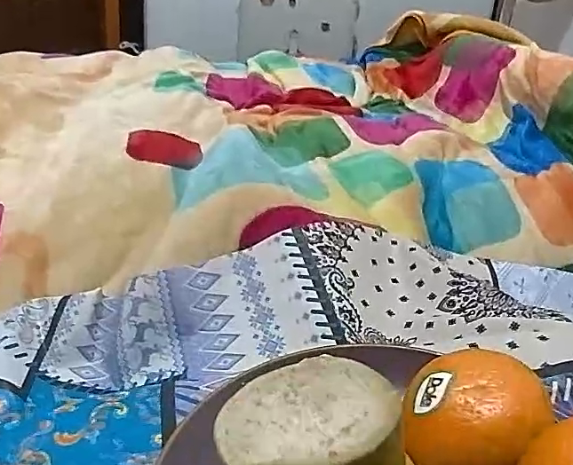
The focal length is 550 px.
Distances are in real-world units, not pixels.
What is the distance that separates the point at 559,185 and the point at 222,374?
0.441 m

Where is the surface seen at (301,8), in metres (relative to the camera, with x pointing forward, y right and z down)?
(1.561, 0.037, -0.687)

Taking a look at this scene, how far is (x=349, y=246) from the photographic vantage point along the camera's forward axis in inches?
16.54

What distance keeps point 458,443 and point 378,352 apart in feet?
0.285

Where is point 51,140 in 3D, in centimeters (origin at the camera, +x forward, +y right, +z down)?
(57.7, -26.4, -11.5)

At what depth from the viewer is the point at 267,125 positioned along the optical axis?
2.336 ft

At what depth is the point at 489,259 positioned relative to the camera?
0.509 metres

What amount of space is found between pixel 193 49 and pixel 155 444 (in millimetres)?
1859

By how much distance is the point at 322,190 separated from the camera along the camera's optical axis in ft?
1.741

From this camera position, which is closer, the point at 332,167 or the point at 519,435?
the point at 519,435

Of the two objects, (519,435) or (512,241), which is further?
(512,241)

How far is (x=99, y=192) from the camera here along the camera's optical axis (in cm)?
48.0

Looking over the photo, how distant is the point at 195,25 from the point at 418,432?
1.896 m

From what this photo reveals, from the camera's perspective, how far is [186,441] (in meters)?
0.216

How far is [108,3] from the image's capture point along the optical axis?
171.9cm

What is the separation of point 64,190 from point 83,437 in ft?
0.999

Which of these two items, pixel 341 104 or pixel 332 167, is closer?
pixel 332 167

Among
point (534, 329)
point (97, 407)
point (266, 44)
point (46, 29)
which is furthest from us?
point (46, 29)

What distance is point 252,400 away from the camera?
9.5 cm

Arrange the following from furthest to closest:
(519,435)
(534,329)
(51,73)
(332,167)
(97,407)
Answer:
(51,73) > (332,167) > (534,329) > (97,407) > (519,435)

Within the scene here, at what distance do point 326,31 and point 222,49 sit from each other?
1.536ft

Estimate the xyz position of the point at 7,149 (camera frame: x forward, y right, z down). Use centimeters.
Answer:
(54.9, -30.6, -10.6)

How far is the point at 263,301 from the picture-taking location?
1.300 ft
